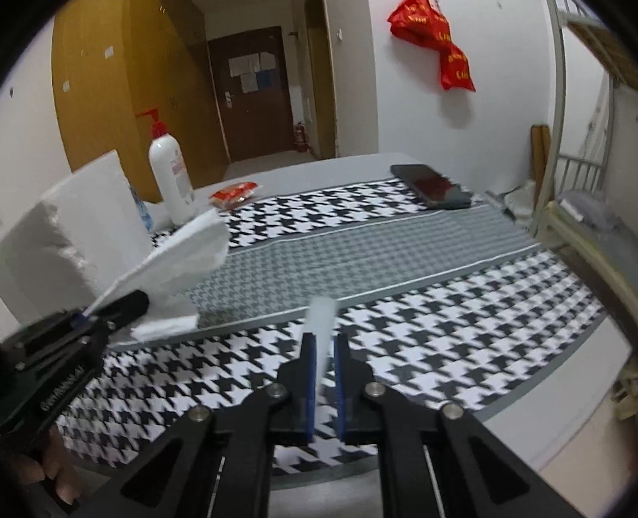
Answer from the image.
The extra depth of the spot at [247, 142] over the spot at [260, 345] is 3257 millimetres.
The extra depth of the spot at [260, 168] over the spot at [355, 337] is 2950 millimetres.
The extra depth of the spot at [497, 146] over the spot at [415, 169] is 899 millimetres.
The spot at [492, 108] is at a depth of 1140 millimetres.
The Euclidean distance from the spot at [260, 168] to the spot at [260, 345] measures 3283 millimetres.
